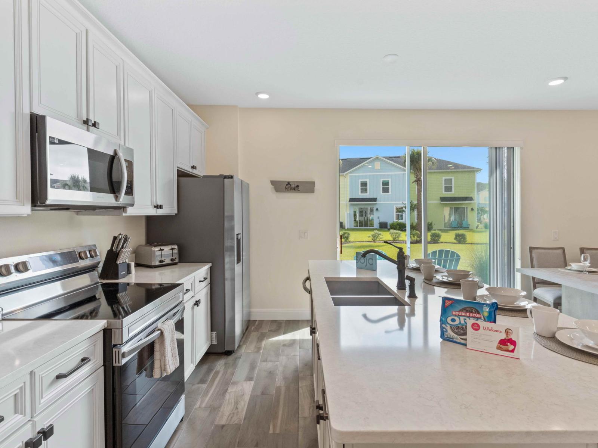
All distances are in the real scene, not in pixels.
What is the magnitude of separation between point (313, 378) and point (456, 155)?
324 cm

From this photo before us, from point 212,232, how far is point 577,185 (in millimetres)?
4392

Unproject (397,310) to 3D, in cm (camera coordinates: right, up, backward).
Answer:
(41, -37, -139)

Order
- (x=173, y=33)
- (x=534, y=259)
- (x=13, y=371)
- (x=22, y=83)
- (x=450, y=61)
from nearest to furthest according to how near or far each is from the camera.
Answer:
(x=13, y=371), (x=22, y=83), (x=173, y=33), (x=450, y=61), (x=534, y=259)

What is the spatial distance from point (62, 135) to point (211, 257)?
168cm

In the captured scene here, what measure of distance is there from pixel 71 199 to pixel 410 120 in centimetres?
368

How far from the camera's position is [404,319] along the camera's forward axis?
128cm

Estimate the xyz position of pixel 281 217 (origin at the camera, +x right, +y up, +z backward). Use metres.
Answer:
(-0.21, 0.08, -4.00)

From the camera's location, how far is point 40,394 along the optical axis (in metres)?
1.05

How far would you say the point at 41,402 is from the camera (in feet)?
3.43

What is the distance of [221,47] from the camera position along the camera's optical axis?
2.51 meters

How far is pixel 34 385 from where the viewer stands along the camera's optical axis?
3.35 feet

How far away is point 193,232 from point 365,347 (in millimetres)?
2305

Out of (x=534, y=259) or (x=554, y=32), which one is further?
(x=534, y=259)

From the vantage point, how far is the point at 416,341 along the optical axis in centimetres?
106

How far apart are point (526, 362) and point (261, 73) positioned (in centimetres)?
288

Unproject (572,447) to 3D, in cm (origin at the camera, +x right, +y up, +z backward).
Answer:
(56, -46, -68)

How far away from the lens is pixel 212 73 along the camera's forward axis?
2967 millimetres

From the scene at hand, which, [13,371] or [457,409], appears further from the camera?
[13,371]

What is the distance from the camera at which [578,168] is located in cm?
407

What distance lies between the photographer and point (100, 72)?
6.12 ft

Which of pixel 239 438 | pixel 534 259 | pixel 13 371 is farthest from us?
pixel 534 259
